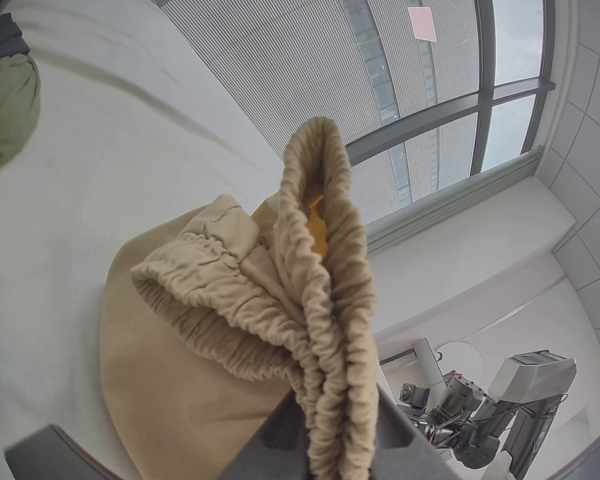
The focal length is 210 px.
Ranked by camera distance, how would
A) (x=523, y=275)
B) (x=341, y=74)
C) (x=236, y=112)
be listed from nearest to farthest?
(x=236, y=112) < (x=341, y=74) < (x=523, y=275)

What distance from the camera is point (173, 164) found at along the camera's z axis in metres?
0.328

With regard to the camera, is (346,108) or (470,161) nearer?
(346,108)

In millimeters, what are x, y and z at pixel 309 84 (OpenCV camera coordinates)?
(24, -872, 1025)

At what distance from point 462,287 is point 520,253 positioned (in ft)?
2.412

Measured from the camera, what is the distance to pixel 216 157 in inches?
18.81

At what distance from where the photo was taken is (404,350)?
2018mm

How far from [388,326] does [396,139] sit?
62.72 inches

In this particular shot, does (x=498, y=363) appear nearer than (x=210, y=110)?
No

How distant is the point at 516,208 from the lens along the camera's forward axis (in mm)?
1487

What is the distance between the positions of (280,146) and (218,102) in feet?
2.215

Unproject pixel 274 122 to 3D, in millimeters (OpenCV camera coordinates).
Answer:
(-165, -696, 1164)

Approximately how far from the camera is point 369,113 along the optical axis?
121.7cm

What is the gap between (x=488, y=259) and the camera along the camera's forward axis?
4.863ft

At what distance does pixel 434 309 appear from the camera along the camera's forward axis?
1657 mm

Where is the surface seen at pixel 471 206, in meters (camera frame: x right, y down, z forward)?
(1.789, -0.412, 1.741)

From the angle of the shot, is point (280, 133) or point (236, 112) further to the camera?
point (280, 133)

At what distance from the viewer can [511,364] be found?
0.578ft

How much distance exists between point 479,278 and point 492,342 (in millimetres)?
996

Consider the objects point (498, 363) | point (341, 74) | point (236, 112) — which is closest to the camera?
point (236, 112)

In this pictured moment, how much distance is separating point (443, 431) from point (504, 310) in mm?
2697

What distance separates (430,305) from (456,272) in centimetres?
41.7

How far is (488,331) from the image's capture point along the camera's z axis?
165.1 cm
